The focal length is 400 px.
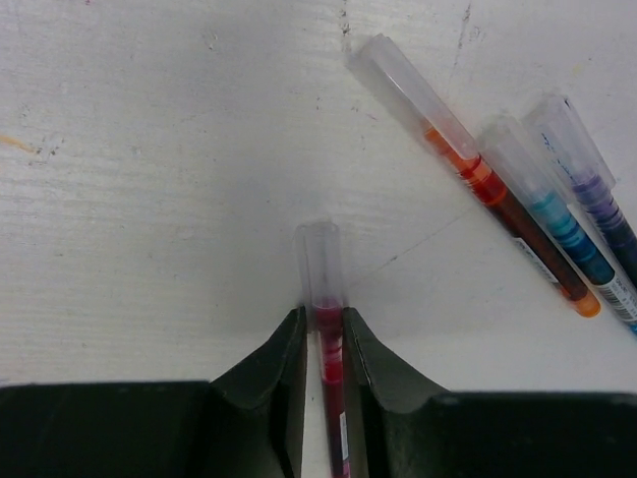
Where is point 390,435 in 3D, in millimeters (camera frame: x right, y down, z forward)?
(8, 23, 46)

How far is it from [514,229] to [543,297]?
0.045 m

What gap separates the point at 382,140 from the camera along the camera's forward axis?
12.6 centimetres

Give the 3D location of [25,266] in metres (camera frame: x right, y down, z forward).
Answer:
(-0.094, 0.009, 0.128)

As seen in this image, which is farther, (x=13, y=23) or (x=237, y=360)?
(x=237, y=360)

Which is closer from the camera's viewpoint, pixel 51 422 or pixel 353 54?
pixel 51 422

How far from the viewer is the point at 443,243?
146mm

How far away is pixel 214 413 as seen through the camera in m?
0.039

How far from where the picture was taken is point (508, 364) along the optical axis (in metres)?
0.178

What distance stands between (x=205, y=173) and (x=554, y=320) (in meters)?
0.155

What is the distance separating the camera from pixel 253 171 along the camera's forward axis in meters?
0.125

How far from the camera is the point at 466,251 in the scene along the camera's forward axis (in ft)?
0.487

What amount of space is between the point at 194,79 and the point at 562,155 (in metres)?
0.119

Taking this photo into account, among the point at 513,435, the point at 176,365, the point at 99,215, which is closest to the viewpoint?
the point at 513,435

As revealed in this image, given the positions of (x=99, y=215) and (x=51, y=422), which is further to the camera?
(x=99, y=215)

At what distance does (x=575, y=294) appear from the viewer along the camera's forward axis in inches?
6.13

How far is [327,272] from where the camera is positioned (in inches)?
5.67

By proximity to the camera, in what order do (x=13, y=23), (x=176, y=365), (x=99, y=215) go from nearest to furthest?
(x=13, y=23) → (x=99, y=215) → (x=176, y=365)

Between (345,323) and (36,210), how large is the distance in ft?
0.325

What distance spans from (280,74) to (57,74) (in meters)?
0.059

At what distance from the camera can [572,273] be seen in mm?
152

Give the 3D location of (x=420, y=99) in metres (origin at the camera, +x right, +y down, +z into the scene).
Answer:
(0.031, -0.043, 0.122)

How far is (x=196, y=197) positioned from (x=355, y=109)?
0.184 feet
